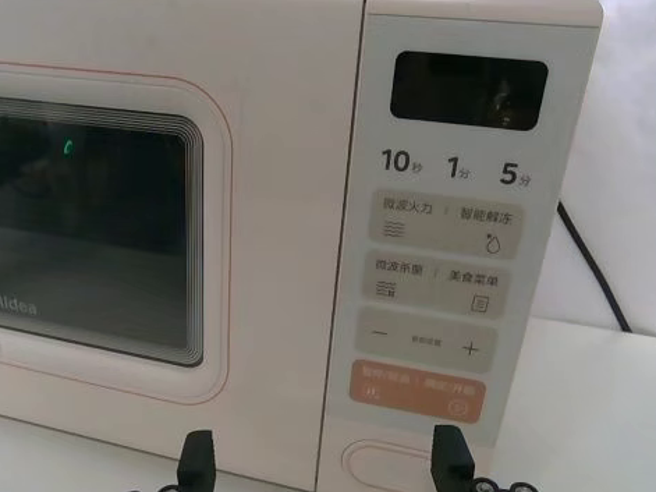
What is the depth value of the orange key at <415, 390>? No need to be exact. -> Approx. 9 in
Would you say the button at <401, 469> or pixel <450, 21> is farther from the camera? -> The button at <401, 469>
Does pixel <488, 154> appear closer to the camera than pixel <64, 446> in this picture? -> Yep
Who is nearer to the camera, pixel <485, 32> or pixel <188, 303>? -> Pixel <485, 32>
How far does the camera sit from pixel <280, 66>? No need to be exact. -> Approx. 8 in
